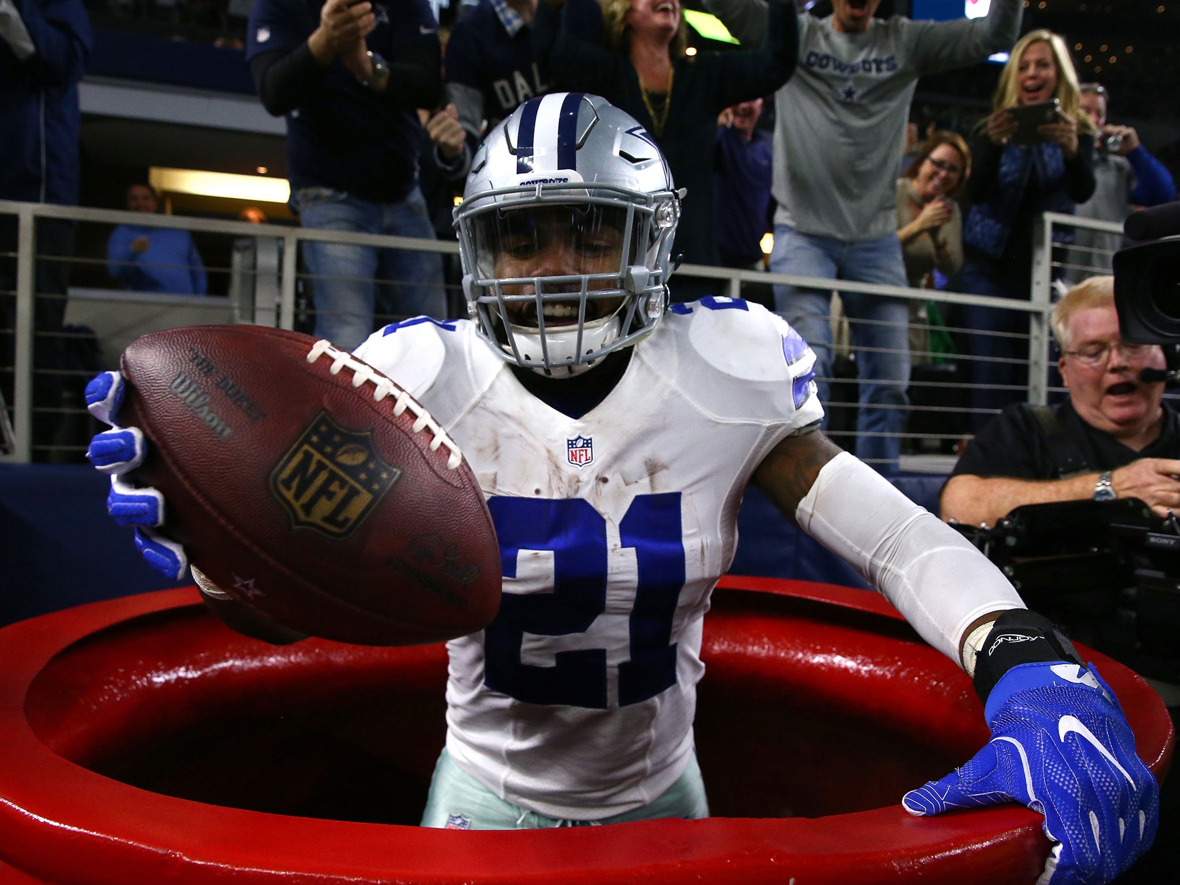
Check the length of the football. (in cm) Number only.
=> 32.0
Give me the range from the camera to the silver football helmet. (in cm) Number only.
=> 121.2
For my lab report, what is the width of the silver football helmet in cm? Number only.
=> 26.0
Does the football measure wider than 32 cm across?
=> no
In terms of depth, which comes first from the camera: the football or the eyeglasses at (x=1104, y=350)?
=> football
